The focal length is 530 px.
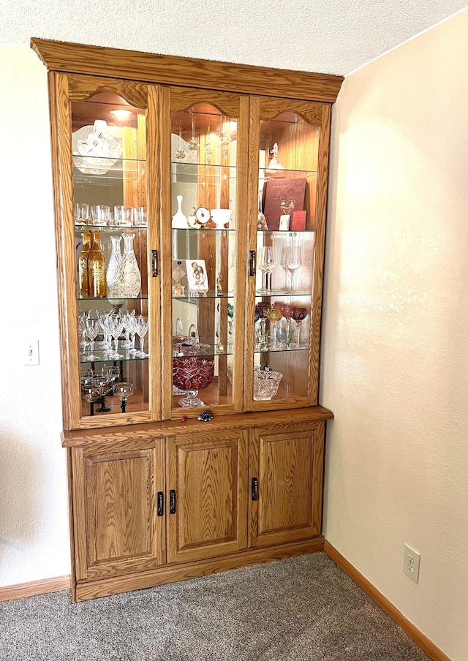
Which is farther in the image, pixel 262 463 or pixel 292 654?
pixel 262 463

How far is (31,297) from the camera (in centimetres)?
230

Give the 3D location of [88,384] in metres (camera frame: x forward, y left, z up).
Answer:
(2.38, 0.65, -0.24)

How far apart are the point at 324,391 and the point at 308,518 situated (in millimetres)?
669

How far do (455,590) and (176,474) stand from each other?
123cm

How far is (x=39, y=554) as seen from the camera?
2465 mm

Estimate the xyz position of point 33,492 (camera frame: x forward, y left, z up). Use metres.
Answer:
(2.42, 0.92, -0.74)

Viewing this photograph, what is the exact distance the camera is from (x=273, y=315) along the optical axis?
8.86 ft

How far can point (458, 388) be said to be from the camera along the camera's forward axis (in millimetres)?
1885

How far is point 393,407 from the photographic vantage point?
224 cm

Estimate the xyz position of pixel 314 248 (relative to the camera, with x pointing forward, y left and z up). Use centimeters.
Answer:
(266, -40, 41)

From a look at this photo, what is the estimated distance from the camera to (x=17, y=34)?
2018 millimetres

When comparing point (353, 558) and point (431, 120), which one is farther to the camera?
point (353, 558)

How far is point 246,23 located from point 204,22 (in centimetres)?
15

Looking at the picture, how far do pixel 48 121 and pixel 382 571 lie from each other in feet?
7.94

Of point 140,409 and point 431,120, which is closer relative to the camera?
point 431,120

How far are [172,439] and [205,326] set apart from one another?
56 centimetres

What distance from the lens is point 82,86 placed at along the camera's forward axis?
2172 millimetres

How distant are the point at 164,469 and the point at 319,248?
1.31 metres

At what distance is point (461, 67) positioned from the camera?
1827 mm

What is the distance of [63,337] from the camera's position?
7.47 ft
